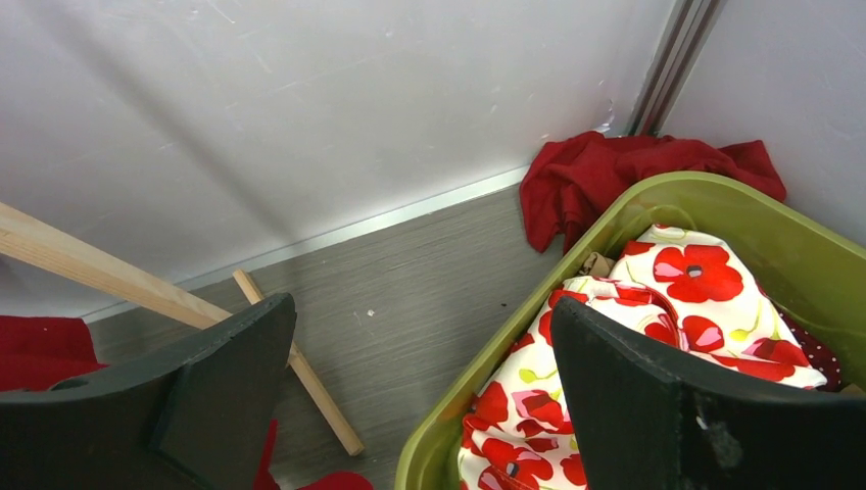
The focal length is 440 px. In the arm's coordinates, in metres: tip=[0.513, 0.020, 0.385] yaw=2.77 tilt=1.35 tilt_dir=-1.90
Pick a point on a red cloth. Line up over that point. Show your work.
Red cloth: at (584, 168)
Where the gripper would land: (468, 399)
Gap right in the image ≈ 0.137 m
Gap up in the image ≈ 0.259 m
Image right, in the arm's axes = (cos(yaw), sin(yaw)) = (cos(2.77), sin(2.77)) = (-0.932, 0.363)
Image up, in the arm's axes = (-sin(yaw), cos(yaw)) = (-0.363, -0.932)
Move = gap right * image right + gap up * image up = 0.137 * (-0.932, 0.363) + 0.259 * (-0.363, -0.932) = (-0.222, -0.192) m
Target = tip + move = (0.513, 0.020) + (-0.222, -0.192) = (0.291, -0.172) m
Distance to move = sqrt((-0.222)^2 + (-0.192)^2) = 0.294 m
Lined up already (within 0.02 m)? 0.294 >= 0.02, so no
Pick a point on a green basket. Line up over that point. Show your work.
Green basket: at (807, 264)
Where the gripper would land: (468, 399)
Gap right in the image ≈ 0.278 m
Gap up in the image ≈ 0.098 m
Image right, in the arm's axes = (cos(yaw), sin(yaw)) = (cos(2.77), sin(2.77)) = (-0.932, 0.363)
Image up, in the arm's axes = (-sin(yaw), cos(yaw)) = (-0.363, -0.932)
Move = gap right * image right + gap up * image up = 0.278 * (-0.932, 0.363) + 0.098 * (-0.363, -0.932) = (-0.295, 0.010) m
Target = tip + move = (0.513, 0.020) + (-0.295, 0.010) = (0.218, 0.030) m
Distance to move = sqrt((-0.295)^2 + 0.010^2) = 0.295 m
Lined up already (within 0.02 m)? 0.295 >= 0.02, so no
